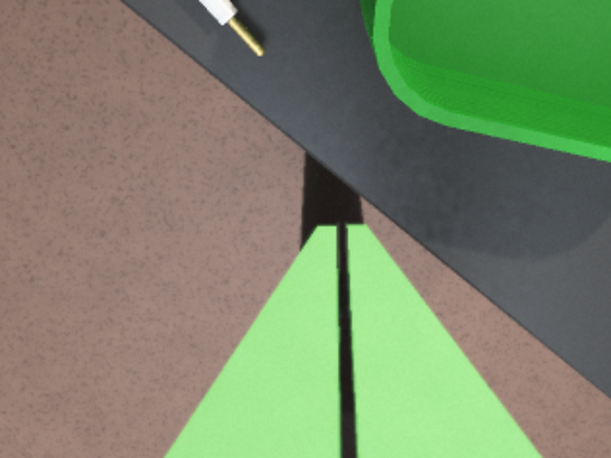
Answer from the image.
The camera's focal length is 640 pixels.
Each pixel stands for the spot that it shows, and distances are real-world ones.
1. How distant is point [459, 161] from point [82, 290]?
3.7 feet
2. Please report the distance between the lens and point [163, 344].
4.4 feet
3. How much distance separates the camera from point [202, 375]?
4.6 feet
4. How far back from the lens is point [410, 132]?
0.9 feet
